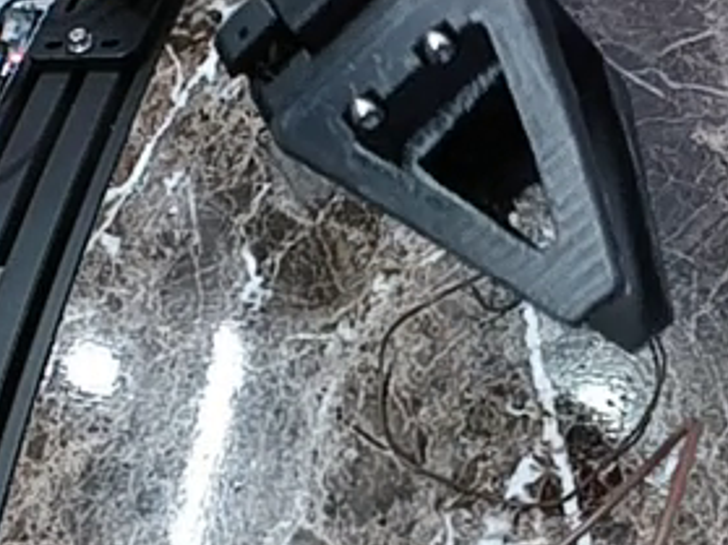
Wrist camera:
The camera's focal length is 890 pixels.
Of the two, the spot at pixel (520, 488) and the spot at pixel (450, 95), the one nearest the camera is the spot at pixel (450, 95).
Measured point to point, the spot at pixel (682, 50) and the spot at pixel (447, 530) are 26.8 cm apart.
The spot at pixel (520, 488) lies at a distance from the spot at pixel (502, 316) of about 7.2 cm.
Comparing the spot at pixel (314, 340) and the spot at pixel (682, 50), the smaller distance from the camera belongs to the spot at pixel (314, 340).
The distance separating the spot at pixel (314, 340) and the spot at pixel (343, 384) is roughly 2.3 cm.
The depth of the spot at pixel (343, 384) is 34.5 cm.
